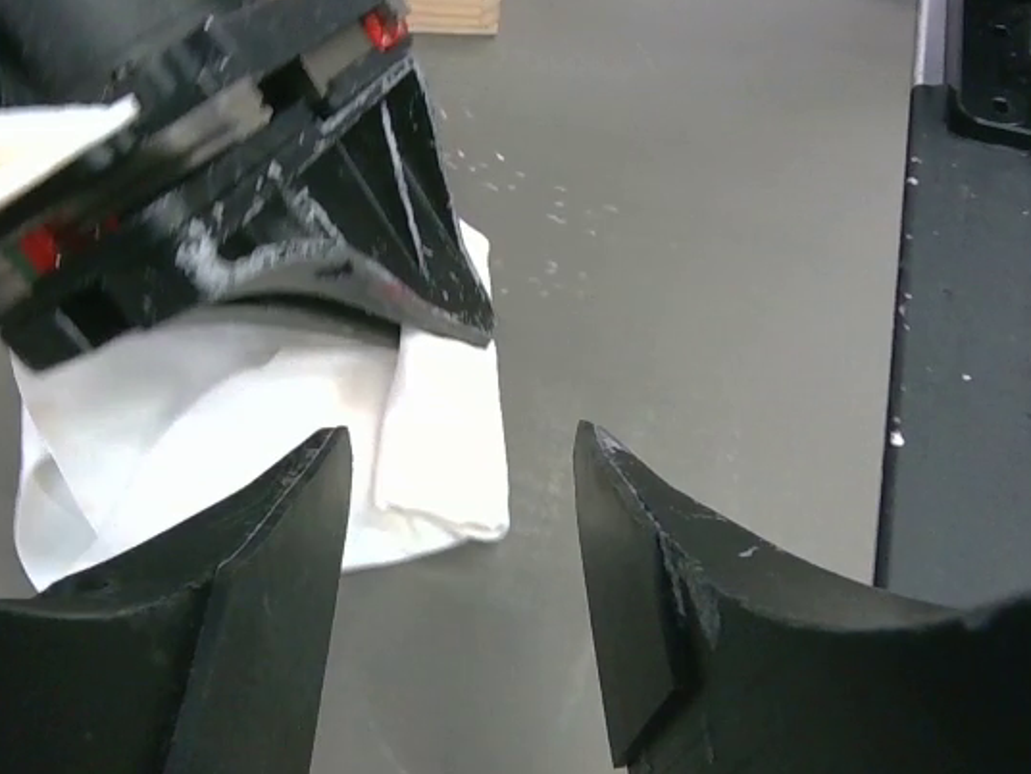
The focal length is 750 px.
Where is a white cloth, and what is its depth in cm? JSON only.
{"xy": [150, 428], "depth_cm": 21.7}
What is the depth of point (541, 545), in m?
0.21
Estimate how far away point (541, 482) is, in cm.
21.6
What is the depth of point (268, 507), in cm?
10.0
